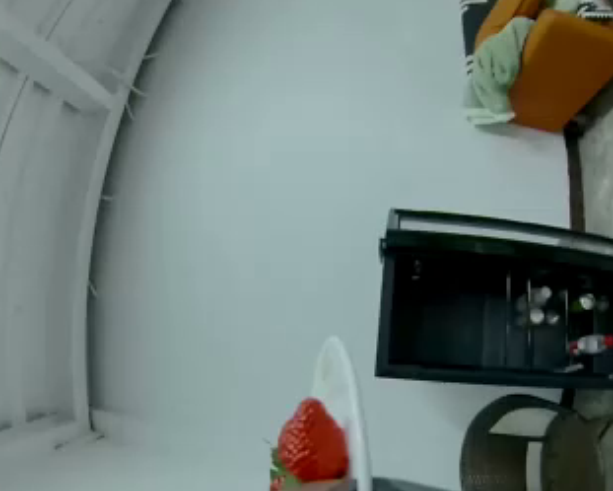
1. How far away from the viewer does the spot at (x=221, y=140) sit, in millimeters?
roughly 1735 mm
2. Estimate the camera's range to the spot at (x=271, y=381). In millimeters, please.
roughly 1359 mm
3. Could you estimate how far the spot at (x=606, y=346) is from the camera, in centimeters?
roughly 64.3 cm
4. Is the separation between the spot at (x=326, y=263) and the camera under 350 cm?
yes
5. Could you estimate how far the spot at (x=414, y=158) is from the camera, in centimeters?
roughly 146.1 cm
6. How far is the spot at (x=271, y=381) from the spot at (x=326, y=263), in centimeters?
roughly 63.5 cm
